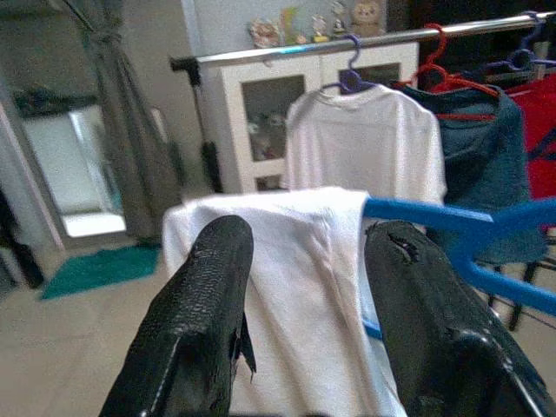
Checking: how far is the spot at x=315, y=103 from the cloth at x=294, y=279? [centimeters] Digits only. 64.2
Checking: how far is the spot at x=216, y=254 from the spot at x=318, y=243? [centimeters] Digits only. 11.7
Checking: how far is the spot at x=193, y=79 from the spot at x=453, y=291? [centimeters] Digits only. 70.6
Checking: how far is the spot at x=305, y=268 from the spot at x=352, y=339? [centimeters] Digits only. 4.4
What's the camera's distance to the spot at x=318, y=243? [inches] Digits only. 7.4
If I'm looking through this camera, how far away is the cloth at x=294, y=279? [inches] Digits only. 7.6
